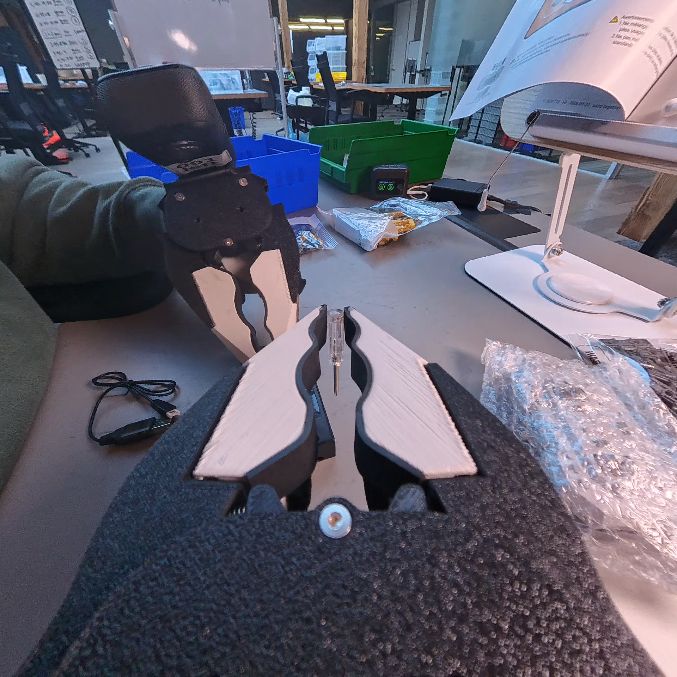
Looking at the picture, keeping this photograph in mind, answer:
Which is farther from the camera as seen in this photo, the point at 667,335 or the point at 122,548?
the point at 667,335

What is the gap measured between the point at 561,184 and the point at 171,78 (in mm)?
380

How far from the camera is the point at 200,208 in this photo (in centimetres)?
19.7

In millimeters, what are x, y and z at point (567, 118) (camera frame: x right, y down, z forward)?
(202, -194, 250)

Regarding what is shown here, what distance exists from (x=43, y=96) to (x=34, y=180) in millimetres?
5860

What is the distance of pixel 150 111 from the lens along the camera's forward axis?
11.6cm

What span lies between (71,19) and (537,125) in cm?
255.7

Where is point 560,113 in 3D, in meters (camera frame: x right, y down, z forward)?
(0.205, -0.209, 0.263)

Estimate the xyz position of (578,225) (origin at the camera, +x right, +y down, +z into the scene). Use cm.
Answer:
(182.0, -86.1, 215.8)

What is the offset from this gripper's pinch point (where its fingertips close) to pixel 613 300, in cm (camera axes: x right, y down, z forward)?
(30.9, -2.8, 16.6)

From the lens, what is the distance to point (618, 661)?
0.131 ft

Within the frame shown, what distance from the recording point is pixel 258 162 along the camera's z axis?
0.454 meters

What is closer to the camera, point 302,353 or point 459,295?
point 302,353

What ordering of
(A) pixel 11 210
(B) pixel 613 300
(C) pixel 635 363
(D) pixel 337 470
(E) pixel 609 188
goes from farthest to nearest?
(E) pixel 609 188
(B) pixel 613 300
(A) pixel 11 210
(C) pixel 635 363
(D) pixel 337 470

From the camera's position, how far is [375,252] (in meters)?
0.432

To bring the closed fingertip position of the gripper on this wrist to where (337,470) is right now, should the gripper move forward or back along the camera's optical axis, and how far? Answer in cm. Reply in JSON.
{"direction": "forward", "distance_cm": 4.3}

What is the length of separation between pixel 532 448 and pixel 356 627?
0.182 meters

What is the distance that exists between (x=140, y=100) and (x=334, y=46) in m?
6.064

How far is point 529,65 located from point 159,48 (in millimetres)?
2492

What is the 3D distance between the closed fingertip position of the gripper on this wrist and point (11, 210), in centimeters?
35.7

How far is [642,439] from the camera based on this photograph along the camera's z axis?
0.539ft

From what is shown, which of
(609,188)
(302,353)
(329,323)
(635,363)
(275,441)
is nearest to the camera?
(275,441)

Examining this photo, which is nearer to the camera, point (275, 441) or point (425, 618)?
point (425, 618)

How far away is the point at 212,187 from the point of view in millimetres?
198

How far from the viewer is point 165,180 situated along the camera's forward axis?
1.397 feet

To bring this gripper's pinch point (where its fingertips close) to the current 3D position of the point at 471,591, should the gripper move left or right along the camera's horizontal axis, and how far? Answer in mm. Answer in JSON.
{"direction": "right", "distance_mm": 20}

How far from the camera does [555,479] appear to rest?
159 millimetres
